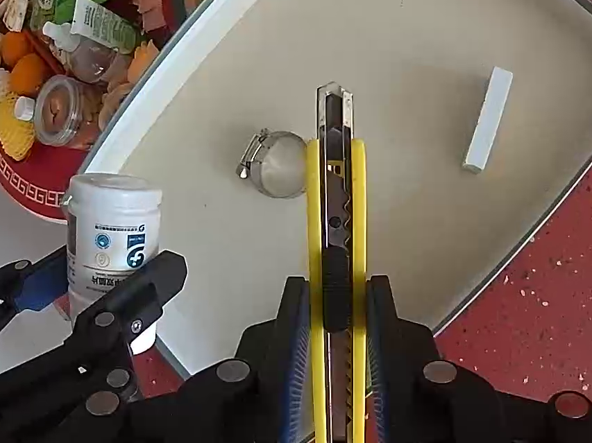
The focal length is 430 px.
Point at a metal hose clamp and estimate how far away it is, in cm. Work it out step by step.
Location: (275, 160)
Edges: (270, 197), (271, 131)
Apparent size = sqrt((271 - 270)**2 + (197 - 131)**2) = 66 px
Real size ~ 3.5 cm
Distance from the camera = focal length * real size / apparent size = 430 * 3.5 / 66 = 22.8 cm
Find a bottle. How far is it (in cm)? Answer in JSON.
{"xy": [112, 233], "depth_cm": 13.9}
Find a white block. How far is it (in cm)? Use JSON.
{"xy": [488, 118], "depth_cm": 18.8}
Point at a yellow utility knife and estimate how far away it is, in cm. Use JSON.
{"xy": [336, 233], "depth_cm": 11.8}
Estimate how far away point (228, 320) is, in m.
0.238
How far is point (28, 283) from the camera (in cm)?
13.8
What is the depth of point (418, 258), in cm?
21.4
